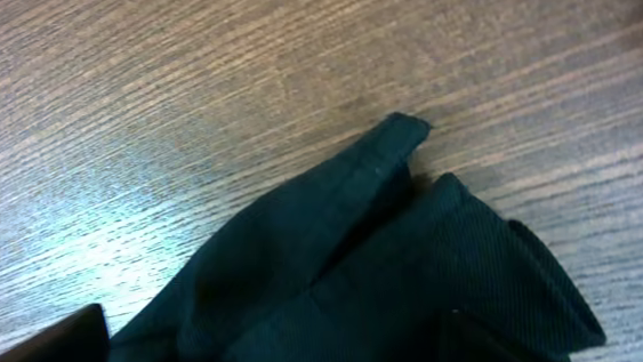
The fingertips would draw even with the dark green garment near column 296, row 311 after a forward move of 0.5 inches.
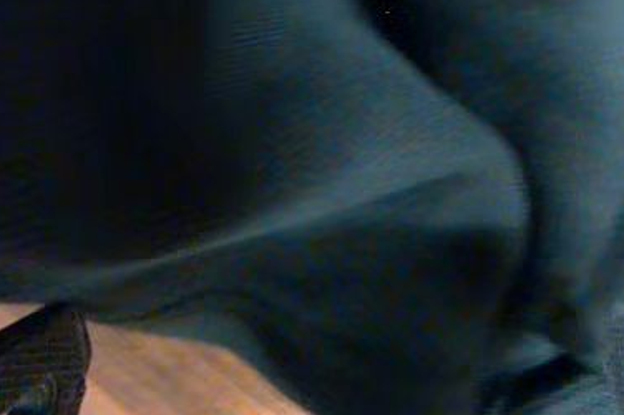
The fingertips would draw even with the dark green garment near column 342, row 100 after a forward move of 1.9 inches.
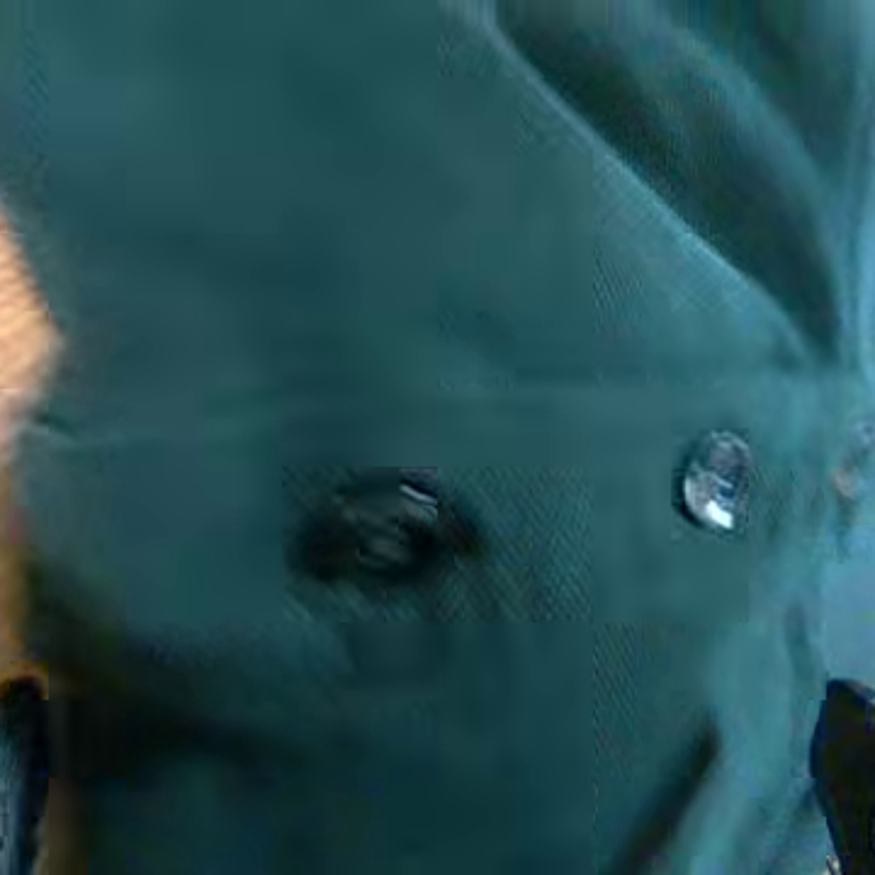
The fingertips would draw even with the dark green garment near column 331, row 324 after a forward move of 1.4 inches.
